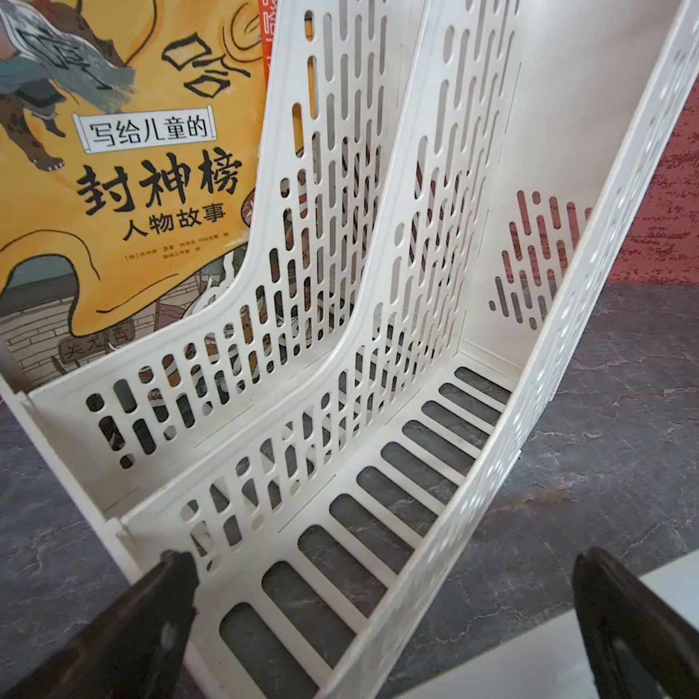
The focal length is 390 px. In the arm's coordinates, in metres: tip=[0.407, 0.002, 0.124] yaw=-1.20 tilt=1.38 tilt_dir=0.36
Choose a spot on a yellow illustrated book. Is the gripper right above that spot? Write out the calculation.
Yellow illustrated book: at (71, 182)
Where the gripper would land: (378, 613)
Gap right in the image ≈ -0.137 m
Gap up in the image ≈ 0.130 m
Image right, in the arm's axes = (cos(yaw), sin(yaw)) = (cos(-1.20), sin(-1.20)) = (0.362, -0.932)
Image up, in the arm's axes = (-sin(yaw), cos(yaw)) = (0.932, 0.362)
Move = gap right × image right + gap up × image up = -0.137 × (0.362, -0.932) + 0.130 × (0.932, 0.362) = (0.072, 0.175) m
New position = tip + move = (0.407, 0.002) + (0.072, 0.175) = (0.479, 0.177) m
Distance to move = √(0.072² + 0.175²) = 0.189 m
Lined up (within 0.02 m)? 0.189 ≥ 0.02, so no
